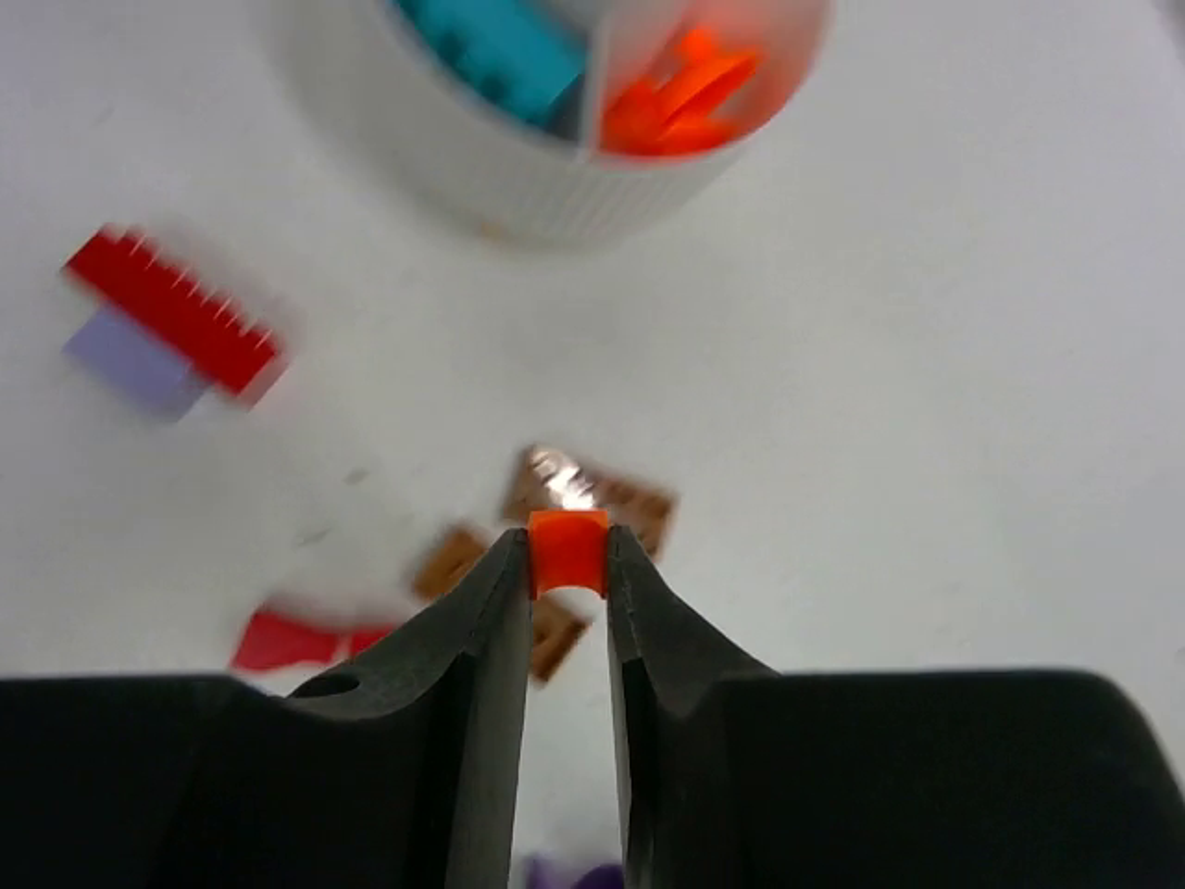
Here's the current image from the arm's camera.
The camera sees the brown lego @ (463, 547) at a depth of 279 millimeters.
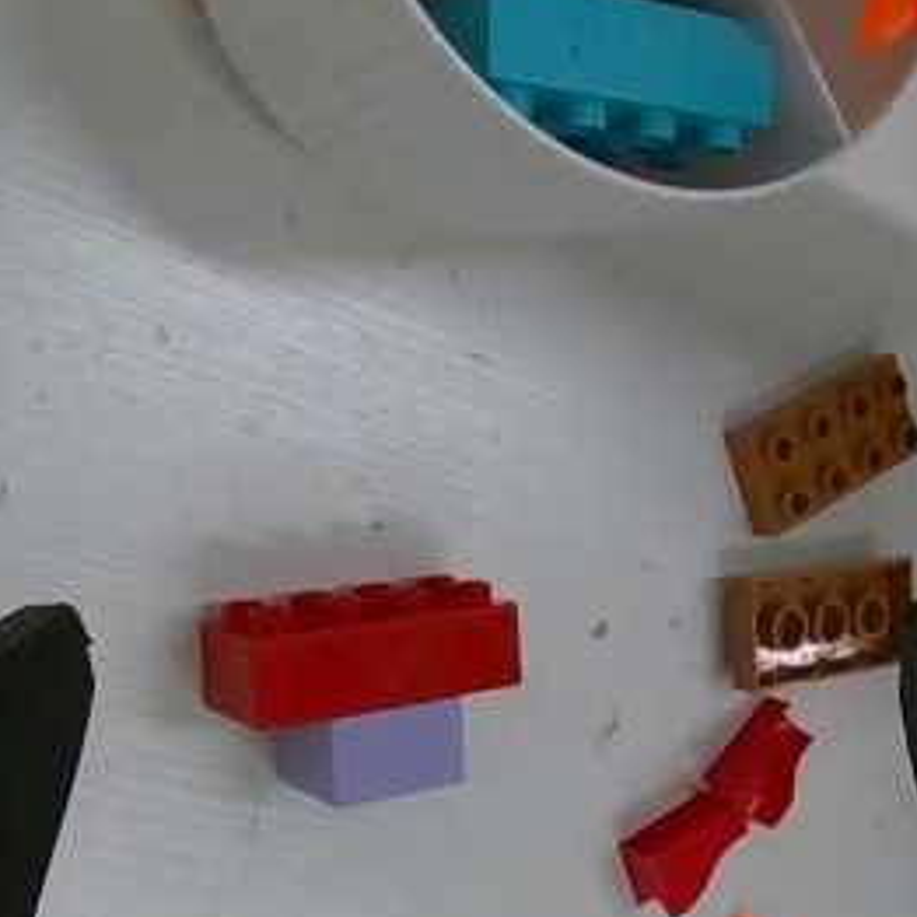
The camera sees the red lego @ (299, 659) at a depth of 281 millimeters.
